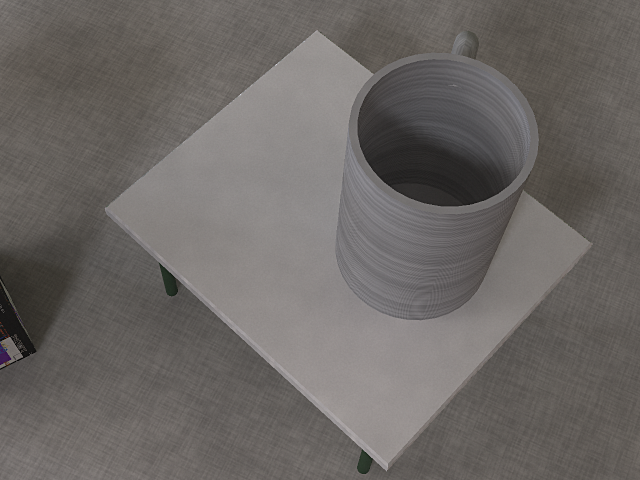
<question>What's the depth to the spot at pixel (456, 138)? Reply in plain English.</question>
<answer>0.424 m or so.</answer>
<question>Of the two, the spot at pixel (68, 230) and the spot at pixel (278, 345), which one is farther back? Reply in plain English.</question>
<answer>That would be the spot at pixel (68, 230).</answer>
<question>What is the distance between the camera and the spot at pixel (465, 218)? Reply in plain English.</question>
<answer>It's 0.356 m away.</answer>
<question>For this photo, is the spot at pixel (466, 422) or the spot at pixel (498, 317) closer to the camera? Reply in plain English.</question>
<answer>That's the spot at pixel (498, 317).</answer>
